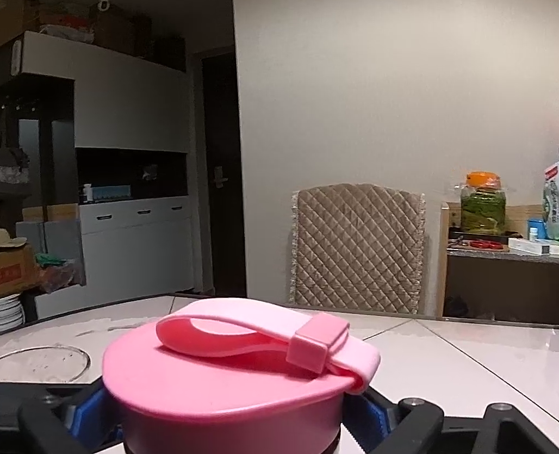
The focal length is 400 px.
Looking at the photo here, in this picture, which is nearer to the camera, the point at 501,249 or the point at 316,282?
the point at 501,249

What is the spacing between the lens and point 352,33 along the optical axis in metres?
1.344

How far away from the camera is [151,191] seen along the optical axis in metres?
3.067

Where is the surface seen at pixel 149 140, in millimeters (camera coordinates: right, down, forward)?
(-925, -655, 2819)

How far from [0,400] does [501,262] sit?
125.0 cm

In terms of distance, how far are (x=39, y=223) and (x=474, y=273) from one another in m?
2.389

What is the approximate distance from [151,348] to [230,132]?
126.73 inches

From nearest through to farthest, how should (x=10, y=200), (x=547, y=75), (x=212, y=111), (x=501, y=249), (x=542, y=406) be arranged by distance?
1. (x=542, y=406)
2. (x=501, y=249)
3. (x=547, y=75)
4. (x=10, y=200)
5. (x=212, y=111)

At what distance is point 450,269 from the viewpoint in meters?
1.140

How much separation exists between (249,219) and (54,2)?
208.0 cm

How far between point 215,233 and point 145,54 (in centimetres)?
155.9

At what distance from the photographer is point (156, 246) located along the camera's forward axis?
2.845 metres

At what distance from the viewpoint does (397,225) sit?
1.213 meters

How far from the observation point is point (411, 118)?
129.3cm

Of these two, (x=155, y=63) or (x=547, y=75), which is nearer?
(x=547, y=75)

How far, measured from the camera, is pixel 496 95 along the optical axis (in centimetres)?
116.6

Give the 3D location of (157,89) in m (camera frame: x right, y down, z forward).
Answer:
(-0.885, -1.063, 2.851)

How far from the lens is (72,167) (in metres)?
2.224

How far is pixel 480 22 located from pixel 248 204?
1.130 m

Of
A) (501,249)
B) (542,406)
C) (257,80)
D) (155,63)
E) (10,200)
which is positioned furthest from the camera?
(155,63)

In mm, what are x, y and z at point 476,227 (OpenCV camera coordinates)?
(584, -17, 1101)

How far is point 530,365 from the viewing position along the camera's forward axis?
39.7 centimetres

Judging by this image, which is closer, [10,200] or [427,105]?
[427,105]
